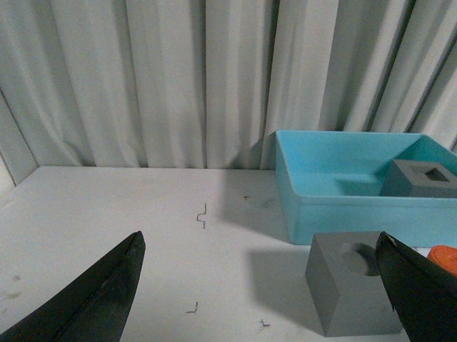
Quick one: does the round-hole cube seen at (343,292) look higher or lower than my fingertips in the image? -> The round-hole cube seen at (343,292) is lower in the image.
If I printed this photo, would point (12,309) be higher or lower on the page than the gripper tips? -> Point (12,309) is lower in the photo.
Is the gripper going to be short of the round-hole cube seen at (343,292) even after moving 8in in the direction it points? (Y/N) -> N
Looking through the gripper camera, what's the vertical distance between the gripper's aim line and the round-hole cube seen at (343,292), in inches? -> In the eye-in-hand camera, the up/down gap between the gripper's aim and the round-hole cube seen at (343,292) is 7.1in down.
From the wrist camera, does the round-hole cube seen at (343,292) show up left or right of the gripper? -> Horizontally, the round-hole cube seen at (343,292) is offset from the gripper to the right.
